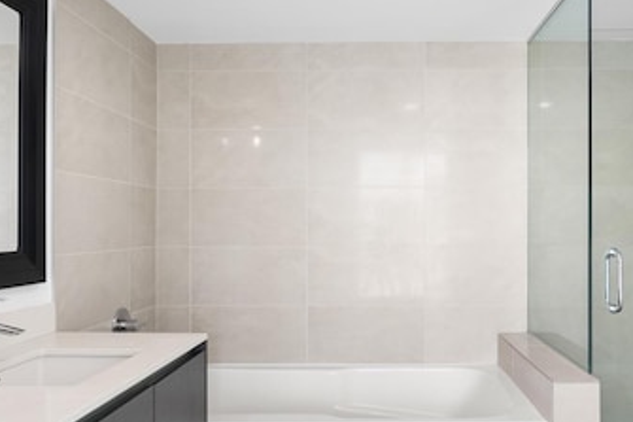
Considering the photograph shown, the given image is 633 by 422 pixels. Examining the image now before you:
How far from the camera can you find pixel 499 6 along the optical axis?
2.88m

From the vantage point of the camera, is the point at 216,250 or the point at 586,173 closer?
the point at 586,173

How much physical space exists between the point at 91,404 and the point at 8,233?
3.07ft

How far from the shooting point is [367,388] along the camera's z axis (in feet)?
10.9

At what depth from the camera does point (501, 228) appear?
3393mm

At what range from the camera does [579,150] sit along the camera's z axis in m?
2.59

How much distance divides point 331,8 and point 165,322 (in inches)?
70.8

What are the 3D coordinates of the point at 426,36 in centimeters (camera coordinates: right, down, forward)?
(56, -89, 334)

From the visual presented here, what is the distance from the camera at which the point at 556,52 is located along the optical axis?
2865mm

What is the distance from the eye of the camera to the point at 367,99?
344 cm

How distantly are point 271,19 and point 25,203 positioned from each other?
1.46m

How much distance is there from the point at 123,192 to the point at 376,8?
4.63 feet

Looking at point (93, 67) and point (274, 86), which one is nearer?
point (93, 67)

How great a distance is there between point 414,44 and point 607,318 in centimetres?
165

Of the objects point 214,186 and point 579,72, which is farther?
point 214,186

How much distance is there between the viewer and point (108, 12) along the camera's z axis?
2913 mm

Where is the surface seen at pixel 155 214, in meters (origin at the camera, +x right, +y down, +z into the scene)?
(-0.84, 0.02, 3.51)

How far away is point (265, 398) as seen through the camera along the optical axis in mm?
3333

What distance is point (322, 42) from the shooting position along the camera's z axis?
346 cm

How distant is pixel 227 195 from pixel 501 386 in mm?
1656

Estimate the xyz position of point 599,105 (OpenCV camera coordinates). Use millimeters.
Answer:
(1225, -457, 2812)
